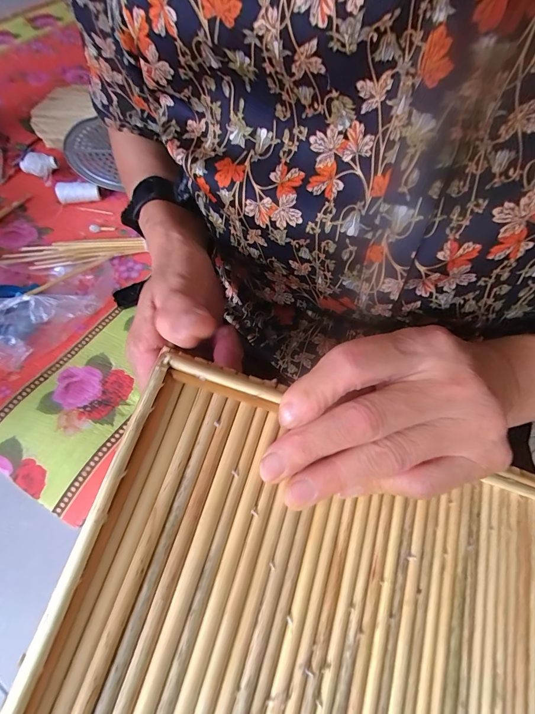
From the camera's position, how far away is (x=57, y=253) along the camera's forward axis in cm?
80.3

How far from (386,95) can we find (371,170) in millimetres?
30

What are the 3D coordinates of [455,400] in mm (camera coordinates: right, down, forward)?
(83, 19, 147)

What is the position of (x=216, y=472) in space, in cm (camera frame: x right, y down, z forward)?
(-2.4, 5.5, 15.9)

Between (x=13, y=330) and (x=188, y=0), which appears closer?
(x=188, y=0)

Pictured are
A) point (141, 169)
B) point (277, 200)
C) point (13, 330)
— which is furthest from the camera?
point (13, 330)

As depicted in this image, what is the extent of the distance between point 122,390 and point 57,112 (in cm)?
101.5

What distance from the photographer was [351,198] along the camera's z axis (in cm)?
17.3

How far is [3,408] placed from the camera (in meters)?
0.630

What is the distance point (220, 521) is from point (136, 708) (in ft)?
0.242

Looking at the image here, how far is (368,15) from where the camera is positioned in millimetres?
124

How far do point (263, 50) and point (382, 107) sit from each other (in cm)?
5.8

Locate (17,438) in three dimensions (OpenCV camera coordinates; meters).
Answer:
(-0.455, 0.148, 0.606)

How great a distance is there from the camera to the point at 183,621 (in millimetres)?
142

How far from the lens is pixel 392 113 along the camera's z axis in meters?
0.144

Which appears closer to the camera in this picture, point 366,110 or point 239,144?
point 366,110

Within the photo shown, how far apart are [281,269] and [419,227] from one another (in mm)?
89

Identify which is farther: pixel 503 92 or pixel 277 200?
pixel 277 200

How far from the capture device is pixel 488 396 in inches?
5.77

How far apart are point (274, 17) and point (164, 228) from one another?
0.137m

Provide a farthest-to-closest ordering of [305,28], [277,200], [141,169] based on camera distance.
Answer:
[141,169]
[277,200]
[305,28]

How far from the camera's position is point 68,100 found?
110.9cm

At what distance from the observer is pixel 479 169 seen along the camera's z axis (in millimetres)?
151
